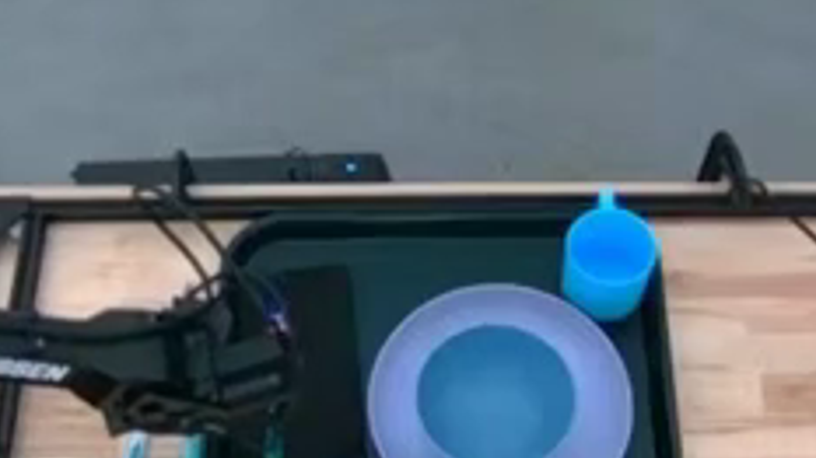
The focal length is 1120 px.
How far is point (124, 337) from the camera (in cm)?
80.4
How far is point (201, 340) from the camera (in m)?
0.88
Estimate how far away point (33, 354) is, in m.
0.75
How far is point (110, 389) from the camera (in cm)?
79.6
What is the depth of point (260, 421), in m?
0.99
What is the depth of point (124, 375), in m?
0.79
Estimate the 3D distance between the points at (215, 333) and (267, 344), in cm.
11.1
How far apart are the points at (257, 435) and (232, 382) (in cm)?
12.3
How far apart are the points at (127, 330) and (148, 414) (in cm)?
6.5
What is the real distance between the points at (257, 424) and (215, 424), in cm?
4.0
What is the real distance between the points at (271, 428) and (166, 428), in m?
0.13
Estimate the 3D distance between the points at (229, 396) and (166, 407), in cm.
6.3
